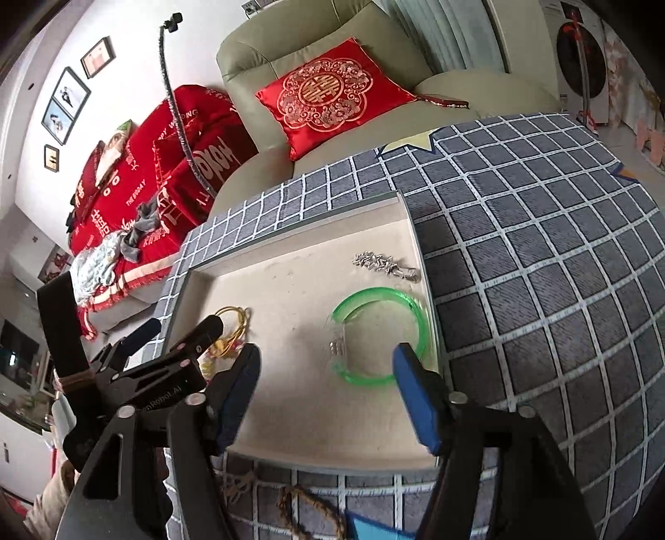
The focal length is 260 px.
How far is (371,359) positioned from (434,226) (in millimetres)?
131

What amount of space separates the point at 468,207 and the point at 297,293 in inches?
7.23

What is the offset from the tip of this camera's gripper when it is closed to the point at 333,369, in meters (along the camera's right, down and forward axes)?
(0.005, 0.029, 0.057)

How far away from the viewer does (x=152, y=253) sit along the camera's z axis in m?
1.002

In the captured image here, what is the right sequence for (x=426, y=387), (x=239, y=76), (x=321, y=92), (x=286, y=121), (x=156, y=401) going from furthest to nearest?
(x=239, y=76) → (x=286, y=121) → (x=321, y=92) → (x=156, y=401) → (x=426, y=387)

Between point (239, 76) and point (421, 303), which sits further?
point (239, 76)

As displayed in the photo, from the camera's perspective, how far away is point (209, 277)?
1.090ft

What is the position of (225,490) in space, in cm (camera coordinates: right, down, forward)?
(-9.2, 19.0, 16.4)

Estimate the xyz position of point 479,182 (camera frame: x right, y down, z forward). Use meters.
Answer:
(0.157, -0.103, 0.213)

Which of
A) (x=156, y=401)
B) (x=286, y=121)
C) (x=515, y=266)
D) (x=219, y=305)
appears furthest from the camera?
(x=286, y=121)

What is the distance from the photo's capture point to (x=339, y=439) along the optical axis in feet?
0.509

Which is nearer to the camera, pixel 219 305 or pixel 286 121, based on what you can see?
pixel 219 305

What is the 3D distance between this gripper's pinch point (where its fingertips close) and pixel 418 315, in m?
0.074

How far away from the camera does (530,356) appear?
0.123 m

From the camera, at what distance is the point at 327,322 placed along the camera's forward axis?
0.212 m

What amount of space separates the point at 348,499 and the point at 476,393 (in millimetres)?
112

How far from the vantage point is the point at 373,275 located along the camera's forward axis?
0.216 meters

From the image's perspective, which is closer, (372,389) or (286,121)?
(372,389)

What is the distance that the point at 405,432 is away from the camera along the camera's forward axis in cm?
14.0

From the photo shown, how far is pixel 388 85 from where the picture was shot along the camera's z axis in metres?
0.575

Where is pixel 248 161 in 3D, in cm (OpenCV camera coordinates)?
(-25.2, -40.2, 74.6)

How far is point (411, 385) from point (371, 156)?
0.319 m

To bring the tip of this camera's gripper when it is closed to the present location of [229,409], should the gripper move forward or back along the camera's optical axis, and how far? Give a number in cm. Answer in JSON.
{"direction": "back", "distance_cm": 5.4}

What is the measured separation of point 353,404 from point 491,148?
0.310 meters

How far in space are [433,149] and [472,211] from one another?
4.98 inches

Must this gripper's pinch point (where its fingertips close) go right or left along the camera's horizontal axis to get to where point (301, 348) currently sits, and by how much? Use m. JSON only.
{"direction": "left", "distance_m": 0.021}

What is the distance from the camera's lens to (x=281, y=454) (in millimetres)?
163
